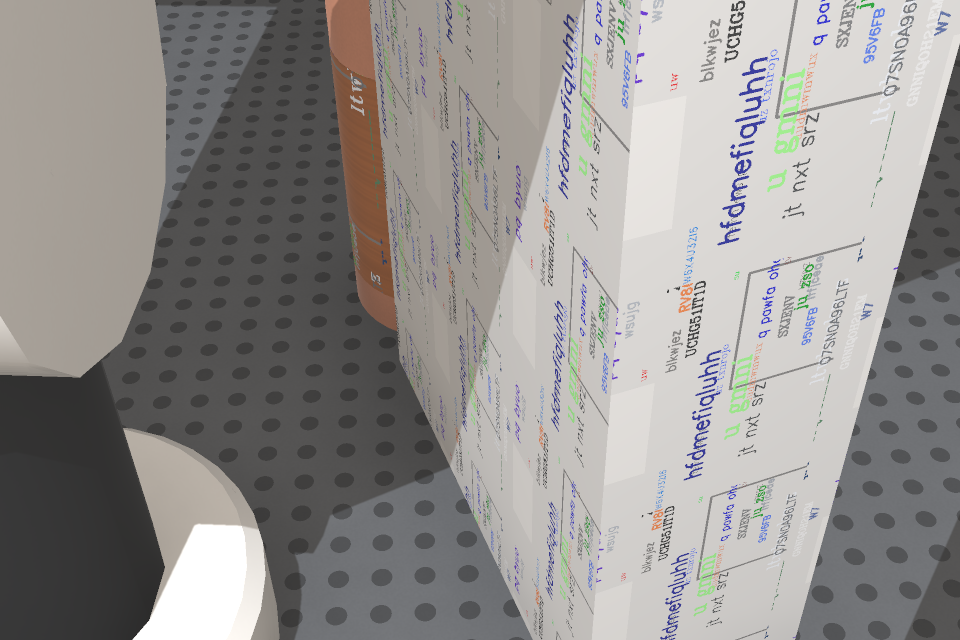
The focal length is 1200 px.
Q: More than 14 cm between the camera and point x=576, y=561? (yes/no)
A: yes
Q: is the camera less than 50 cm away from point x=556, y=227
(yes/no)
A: yes
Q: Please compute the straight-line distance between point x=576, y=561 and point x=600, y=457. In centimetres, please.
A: 4.2
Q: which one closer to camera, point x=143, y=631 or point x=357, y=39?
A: point x=143, y=631
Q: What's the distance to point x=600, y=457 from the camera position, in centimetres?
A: 22.8
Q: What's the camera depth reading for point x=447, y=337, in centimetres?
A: 32.4
